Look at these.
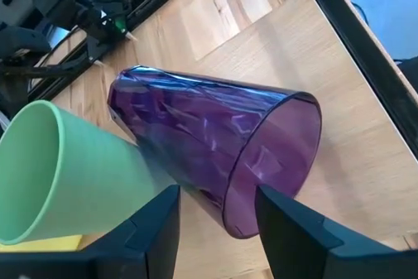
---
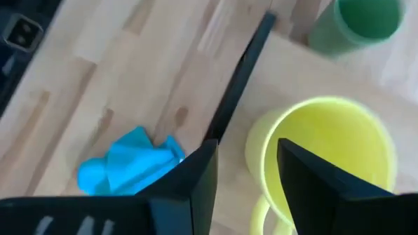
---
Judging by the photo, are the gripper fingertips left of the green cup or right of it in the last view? Left.
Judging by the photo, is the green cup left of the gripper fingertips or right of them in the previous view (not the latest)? Left.
